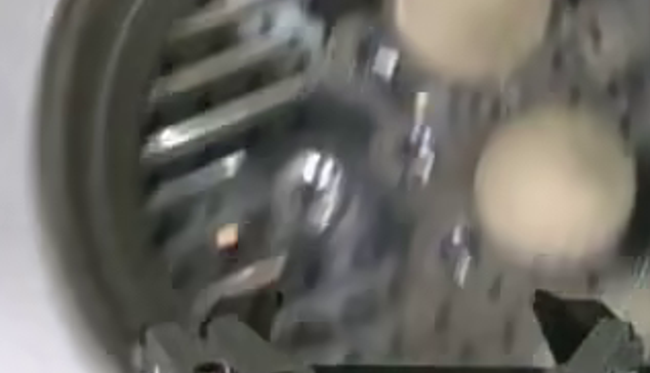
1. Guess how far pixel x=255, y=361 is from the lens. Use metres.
0.162 m
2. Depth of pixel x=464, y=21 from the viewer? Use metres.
0.291 m
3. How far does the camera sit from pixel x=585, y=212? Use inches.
11.3 in
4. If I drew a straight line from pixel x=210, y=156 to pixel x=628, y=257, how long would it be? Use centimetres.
20.8 cm
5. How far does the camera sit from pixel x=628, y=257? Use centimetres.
32.2 cm
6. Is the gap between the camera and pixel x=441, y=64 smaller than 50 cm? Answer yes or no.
yes
